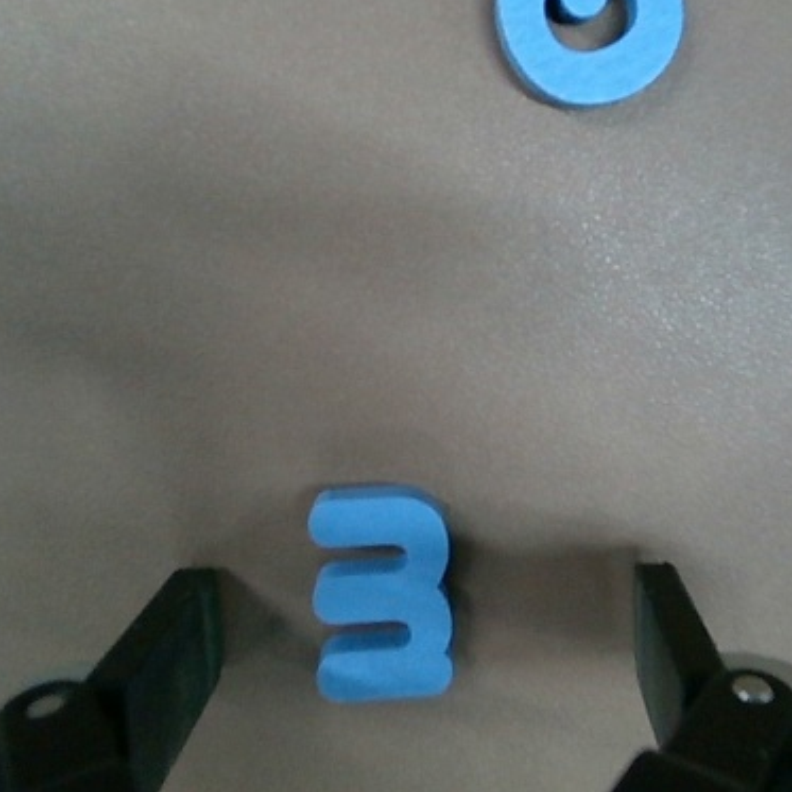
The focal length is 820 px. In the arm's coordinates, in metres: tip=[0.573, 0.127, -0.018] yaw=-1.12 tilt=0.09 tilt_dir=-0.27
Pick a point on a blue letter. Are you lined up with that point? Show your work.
Blue letter: pixel (381, 625)
Where the gripper would land: (426, 589)
Gap right in the image ~ -0.009 m
Gap up in the image ~ 0.000 m
Image right, in the arm's axes = (cos(yaw), sin(yaw)) = (cos(-1.12), sin(-1.12)) = (0.436, -0.900)
Image up, in the arm's axes = (-sin(yaw), cos(yaw)) = (0.900, 0.436)
Move = gap right * image right + gap up * image up = -0.009 * (0.436, -0.900) + 0.000 * (0.900, 0.436) = (-0.004, 0.008) m
Target = tip + move = (0.573, 0.127) + (-0.004, 0.008) = (0.569, 0.135) m
Length of the move = sqrt((-0.004)**2 + 0.008**2) = 0.009 m
Lined up (within 0.02 m)? 0.009 < 0.02, so yes
